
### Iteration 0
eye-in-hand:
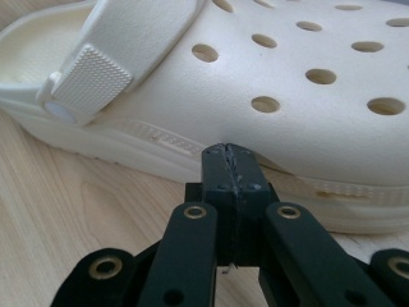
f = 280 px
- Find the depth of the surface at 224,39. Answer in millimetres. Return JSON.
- {"result_mm": 106}
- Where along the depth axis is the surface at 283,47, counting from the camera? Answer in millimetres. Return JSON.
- {"result_mm": 112}
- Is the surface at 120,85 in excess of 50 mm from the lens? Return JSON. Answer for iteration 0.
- {"result": true}
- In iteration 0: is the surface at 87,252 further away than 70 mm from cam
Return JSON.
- {"result": true}

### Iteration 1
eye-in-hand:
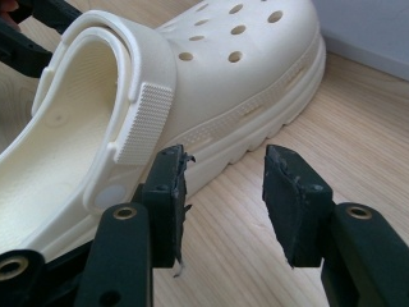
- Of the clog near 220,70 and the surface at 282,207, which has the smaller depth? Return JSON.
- {"result": "surface at 282,207"}
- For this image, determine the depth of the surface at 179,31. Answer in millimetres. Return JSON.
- {"result_mm": 161}

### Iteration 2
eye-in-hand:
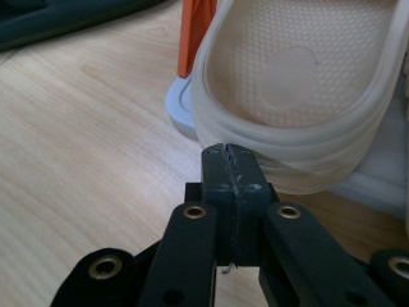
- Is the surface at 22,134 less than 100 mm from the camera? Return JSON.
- {"result": false}

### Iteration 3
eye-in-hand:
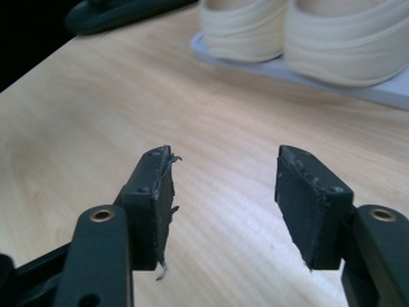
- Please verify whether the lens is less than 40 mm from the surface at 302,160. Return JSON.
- {"result": false}
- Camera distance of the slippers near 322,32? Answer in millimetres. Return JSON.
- {"result_mm": 173}
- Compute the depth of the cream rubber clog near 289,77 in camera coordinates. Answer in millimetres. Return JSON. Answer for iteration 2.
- {"result_mm": 100}
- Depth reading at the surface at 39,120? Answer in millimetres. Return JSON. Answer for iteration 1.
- {"result_mm": 168}

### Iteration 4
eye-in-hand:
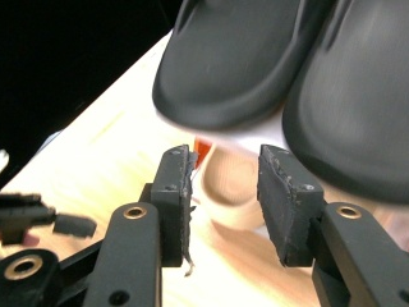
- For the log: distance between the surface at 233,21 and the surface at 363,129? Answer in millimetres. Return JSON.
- {"result_mm": 140}
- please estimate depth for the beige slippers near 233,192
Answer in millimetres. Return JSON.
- {"result_mm": 277}
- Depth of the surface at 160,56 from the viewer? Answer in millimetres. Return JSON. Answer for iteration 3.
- {"result_mm": 333}
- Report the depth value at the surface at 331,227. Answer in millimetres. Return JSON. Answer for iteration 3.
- {"result_mm": 73}
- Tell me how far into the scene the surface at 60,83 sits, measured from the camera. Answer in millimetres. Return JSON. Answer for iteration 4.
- {"result_mm": 1173}
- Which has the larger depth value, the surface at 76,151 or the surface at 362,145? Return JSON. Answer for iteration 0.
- {"result": "surface at 76,151"}
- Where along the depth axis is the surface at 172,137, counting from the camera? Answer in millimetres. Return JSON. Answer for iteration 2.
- {"result_mm": 179}
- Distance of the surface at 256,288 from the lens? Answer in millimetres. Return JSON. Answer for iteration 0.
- {"result_mm": 125}
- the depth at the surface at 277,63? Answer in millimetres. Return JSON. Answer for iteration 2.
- {"result_mm": 106}
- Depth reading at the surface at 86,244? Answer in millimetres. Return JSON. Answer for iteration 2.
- {"result_mm": 157}
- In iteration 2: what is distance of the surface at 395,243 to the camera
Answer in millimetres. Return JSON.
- {"result_mm": 125}
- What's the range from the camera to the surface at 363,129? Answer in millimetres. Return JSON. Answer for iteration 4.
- {"result_mm": 148}
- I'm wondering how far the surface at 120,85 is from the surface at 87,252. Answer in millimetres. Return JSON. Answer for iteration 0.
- {"result_mm": 98}
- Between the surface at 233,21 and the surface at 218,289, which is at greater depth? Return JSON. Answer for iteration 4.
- {"result": "surface at 218,289"}
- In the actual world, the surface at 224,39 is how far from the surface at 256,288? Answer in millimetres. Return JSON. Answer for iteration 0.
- {"result_mm": 107}
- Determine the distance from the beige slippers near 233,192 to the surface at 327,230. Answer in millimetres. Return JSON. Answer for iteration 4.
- {"result_mm": 210}
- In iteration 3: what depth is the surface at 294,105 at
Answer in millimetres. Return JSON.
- {"result_mm": 220}
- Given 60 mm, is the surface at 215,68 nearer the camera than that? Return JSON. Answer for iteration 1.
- {"result": false}
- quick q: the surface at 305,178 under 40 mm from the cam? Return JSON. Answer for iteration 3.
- {"result": false}
